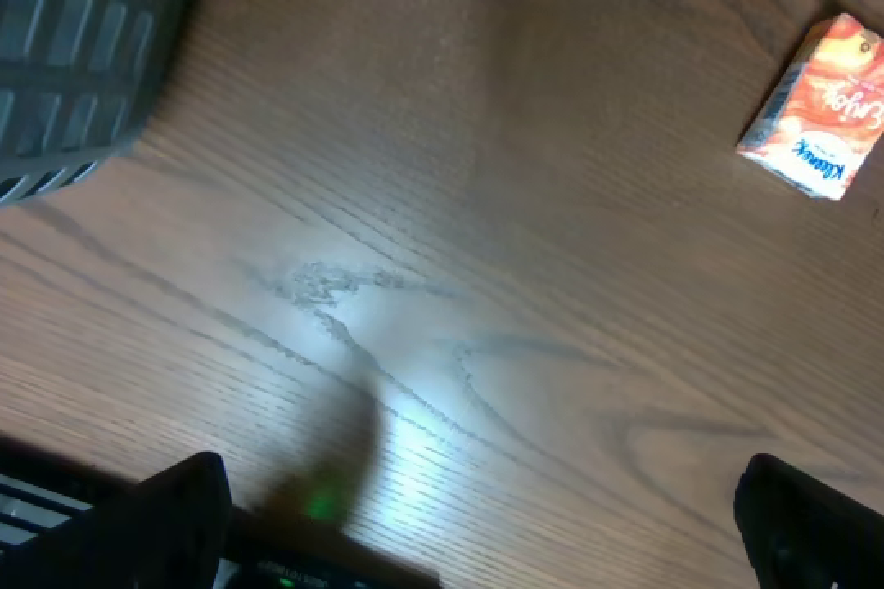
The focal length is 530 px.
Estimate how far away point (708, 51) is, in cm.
27.5
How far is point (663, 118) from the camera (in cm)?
28.4
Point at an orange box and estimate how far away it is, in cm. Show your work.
Pixel: (850, 76)
Opposite edges: (783, 77), (878, 137)
Span in pixels = sqrt((878 - 783)^2 + (137 - 77)^2) = 112 px
Actual span: about 5.4 cm
Distance from the camera = focal length * actual span / span in pixels = 530 * 5.4 / 112 = 25.6 cm
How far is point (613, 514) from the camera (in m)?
0.35
